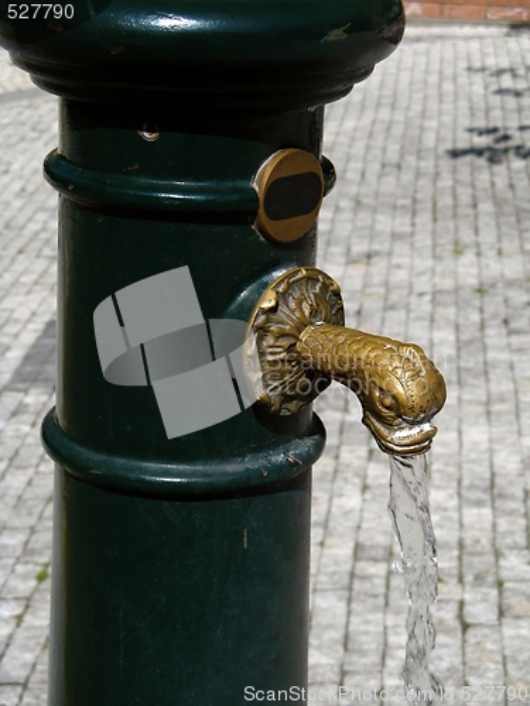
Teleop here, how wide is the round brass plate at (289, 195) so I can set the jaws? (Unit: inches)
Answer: To grasp the round brass plate at (289, 195), the gripper must open about 2.6 in.
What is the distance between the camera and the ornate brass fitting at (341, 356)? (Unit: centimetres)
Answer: The ornate brass fitting at (341, 356) is at a depth of 111.9 cm.
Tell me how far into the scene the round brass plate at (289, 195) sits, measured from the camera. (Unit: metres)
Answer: The estimated depth of the round brass plate at (289, 195) from the camera is 1.111 m.
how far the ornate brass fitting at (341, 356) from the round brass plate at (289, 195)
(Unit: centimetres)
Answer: The estimated distance from the round brass plate at (289, 195) to the ornate brass fitting at (341, 356) is 11.7 cm.
